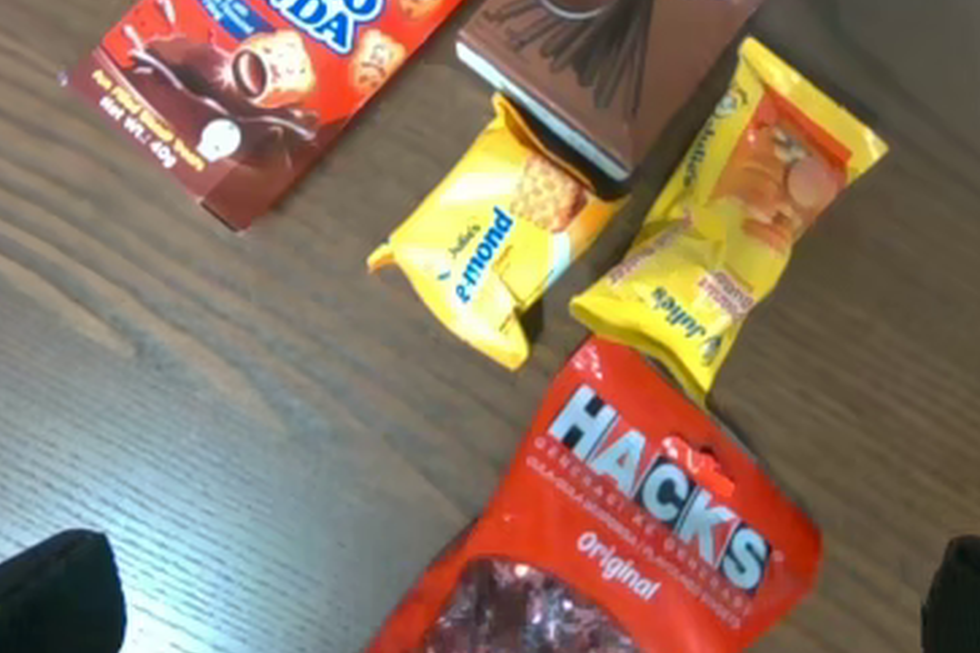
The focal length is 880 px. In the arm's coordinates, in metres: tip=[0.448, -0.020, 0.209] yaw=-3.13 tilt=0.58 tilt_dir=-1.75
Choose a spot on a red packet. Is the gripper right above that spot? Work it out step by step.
Red packet: pixel (560, 638)
Going straight down, the gripper lands at: (437, 436)
Gap right in the picture ≈ 0.040 m
Gap up in the picture ≈ -0.061 m
Picture right, in the arm's axes = (cos(yaw), sin(yaw)) = (cos(-3.13), sin(-3.13)) = (-1.000, -0.012)
Picture up, in the arm's axes = (-sin(yaw), cos(yaw)) = (0.012, -1.000)
Move = gap right * picture right + gap up * picture up = 0.040 * (-1.000, -0.012) + (-0.061) * (0.012, -1.000) = (-0.041, 0.061) m
Goal = tip + move = (0.448, -0.020) + (-0.041, 0.061) = (0.407, 0.041) m
Length of the move = sqrt((-0.041)^2 + 0.061^2) = 0.073 m
Lined up (within 0.02 m)? 0.073 >= 0.02, so no
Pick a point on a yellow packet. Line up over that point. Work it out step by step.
Yellow packet: pixel (784, 147)
Going straight down, the gripper lands at: (437, 436)
Gap right in the picture ≈ 0.115 m
Gap up in the picture ≈ 0.101 m
Picture right, in the arm's axes = (cos(yaw), sin(yaw)) = (cos(-3.13), sin(-3.13)) = (-1.000, -0.012)
Picture up, in the arm's axes = (-sin(yaw), cos(yaw)) = (0.012, -1.000)
Move = gap right * picture right + gap up * picture up = 0.115 * (-1.000, -0.012) + 0.101 * (0.012, -1.000) = (-0.114, -0.102) m
Goal = tip + move = (0.448, -0.020) + (-0.114, -0.102) = (0.334, -0.122) m
Length of the move = sqrt((-0.114)^2 + (-0.102)^2) = 0.153 m
Lined up already (within 0.02 m)? 0.153 >= 0.02, so no
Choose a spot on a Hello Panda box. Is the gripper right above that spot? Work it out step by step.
Hello Panda box: pixel (230, 76)
Going straight down, the gripper lands at: (437, 436)
Gap right in the picture ≈ -0.068 m
Gap up in the picture ≈ 0.113 m
Picture right, in the arm's axes = (cos(yaw), sin(yaw)) = (cos(-3.13), sin(-3.13)) = (-1.000, -0.012)
Picture up, in the arm's axes = (-sin(yaw), cos(yaw)) = (0.012, -1.000)
Move = gap right * picture right + gap up * picture up = -0.068 * (-1.000, -0.012) + 0.113 * (0.012, -1.000) = (0.069, -0.112) m
Goal = tip + move = (0.448, -0.020) + (0.069, -0.112) = (0.517, -0.132) m
Length of the move = sqrt(0.069^2 + (-0.112)^2) = 0.132 m
Lined up (within 0.02 m)? 0.132 >= 0.02, so no
